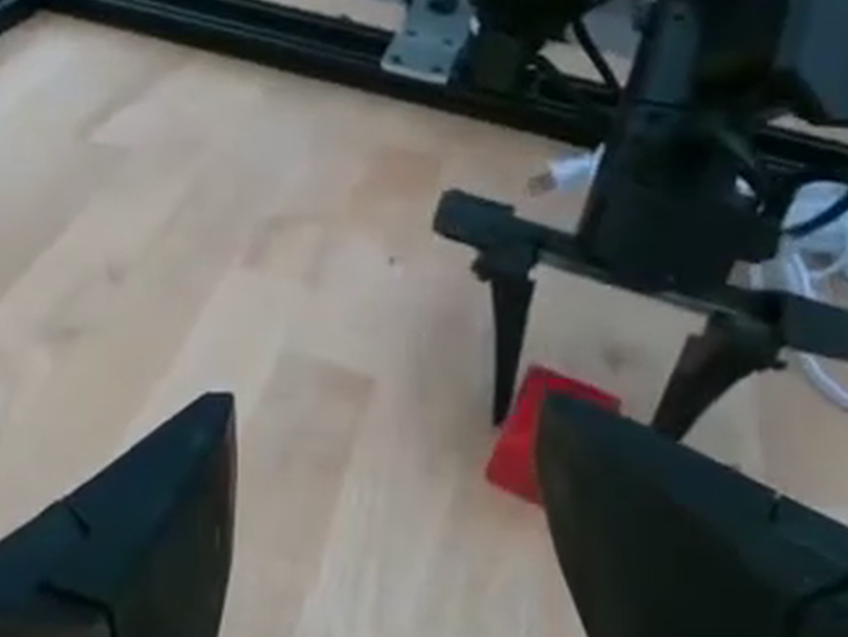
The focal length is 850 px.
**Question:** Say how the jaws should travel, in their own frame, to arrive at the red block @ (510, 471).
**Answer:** 78 millimetres to the right / 149 millimetres down / 217 millimetres forward.

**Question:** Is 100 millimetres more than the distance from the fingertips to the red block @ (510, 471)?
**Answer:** No.

